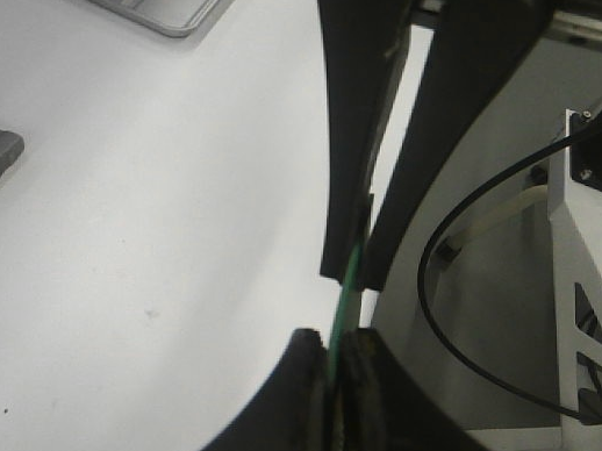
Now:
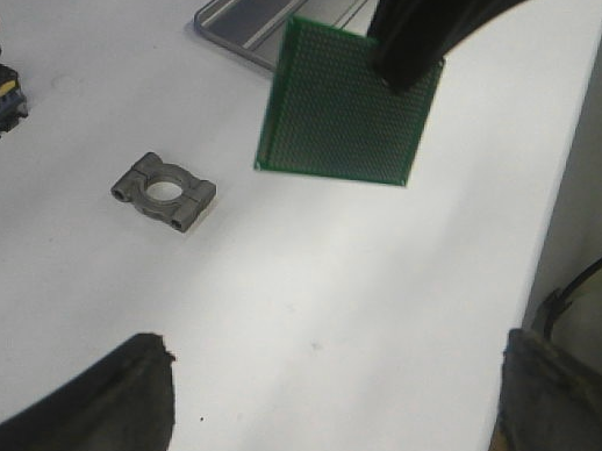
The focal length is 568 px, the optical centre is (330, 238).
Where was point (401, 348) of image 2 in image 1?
[252, 306]
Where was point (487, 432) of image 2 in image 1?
hidden
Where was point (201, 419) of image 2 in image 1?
[5, 410]
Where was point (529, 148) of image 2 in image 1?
hidden
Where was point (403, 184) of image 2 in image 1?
moved
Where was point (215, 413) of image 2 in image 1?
[24, 402]
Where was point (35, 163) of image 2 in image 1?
out of view
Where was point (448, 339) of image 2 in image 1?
[304, 293]
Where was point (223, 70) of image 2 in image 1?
[36, 3]
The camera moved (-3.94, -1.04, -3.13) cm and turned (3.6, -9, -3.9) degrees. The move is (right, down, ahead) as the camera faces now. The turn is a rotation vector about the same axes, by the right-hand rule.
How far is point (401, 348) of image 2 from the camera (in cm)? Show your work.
Same point in image 1: (252, 306)
Lens distortion: small
With the camera's turn undone = (252, 306) rotated by (-3.6, 9, 3.9) degrees = (336, 339)
Parallax in x = 336 - 401 = -65 px
Pixels from centre = 336 - 330 = 6 px
Depth = (focal length * move right - pixels from centre * move ahead) / parallax = (568 * (-3.94) - 6 * (-3.13)) / (-65) = (-2237.92 - (-18.78)) / (-65) = -2219.14 / (-65) = 34.1 cm
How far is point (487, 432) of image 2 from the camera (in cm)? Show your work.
Same point in image 1: hidden, so can't triangulate
Estimated depth: about 32.5 cm
